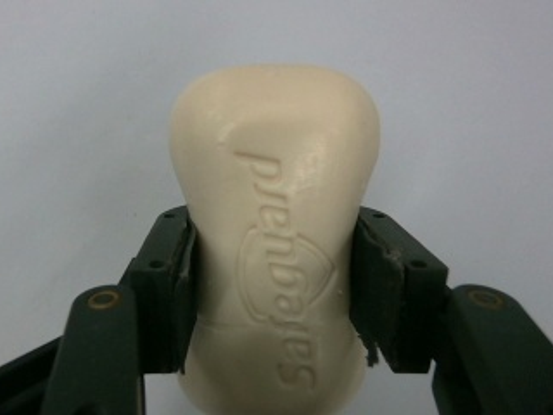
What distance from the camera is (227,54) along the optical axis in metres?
0.159

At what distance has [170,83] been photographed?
0.506 ft

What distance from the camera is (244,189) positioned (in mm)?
79

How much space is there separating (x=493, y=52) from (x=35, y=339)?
0.719 feet

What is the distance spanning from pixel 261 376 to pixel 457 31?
165 mm

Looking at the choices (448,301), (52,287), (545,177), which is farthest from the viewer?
(545,177)

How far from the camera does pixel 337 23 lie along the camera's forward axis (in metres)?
0.166

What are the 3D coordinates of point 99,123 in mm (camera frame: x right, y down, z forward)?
(-73, -35, 149)

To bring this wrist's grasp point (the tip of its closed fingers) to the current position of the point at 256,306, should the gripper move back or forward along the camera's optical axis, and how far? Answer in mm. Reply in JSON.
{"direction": "back", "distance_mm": 31}

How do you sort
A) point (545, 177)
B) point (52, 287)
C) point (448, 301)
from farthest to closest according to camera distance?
point (545, 177) > point (52, 287) > point (448, 301)

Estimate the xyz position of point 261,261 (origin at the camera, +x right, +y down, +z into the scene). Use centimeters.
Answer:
(-0.3, 1.2, 8.2)

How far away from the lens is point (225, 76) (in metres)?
0.083

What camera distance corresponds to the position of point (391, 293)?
7.5 centimetres

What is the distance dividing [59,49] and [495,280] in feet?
0.657

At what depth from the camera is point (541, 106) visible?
0.539ft

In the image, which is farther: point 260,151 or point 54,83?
point 54,83

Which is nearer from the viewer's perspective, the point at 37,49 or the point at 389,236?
the point at 389,236

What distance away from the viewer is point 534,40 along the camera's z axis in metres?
0.172

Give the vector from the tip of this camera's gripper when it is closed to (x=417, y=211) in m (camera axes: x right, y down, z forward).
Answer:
(0.055, -0.006, 0.036)

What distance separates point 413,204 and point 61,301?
14.0 centimetres

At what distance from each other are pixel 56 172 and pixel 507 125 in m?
0.184

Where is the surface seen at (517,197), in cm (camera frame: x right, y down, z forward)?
(9.3, -0.4, 15.4)

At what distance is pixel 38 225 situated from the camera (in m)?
0.138

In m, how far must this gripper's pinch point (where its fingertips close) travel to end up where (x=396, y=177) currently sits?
0.065

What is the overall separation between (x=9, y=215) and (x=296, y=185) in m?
0.125

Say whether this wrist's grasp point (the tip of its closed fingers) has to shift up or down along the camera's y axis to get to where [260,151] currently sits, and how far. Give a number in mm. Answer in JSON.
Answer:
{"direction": "up", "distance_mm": 19}

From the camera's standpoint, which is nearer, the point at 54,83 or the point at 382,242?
the point at 382,242
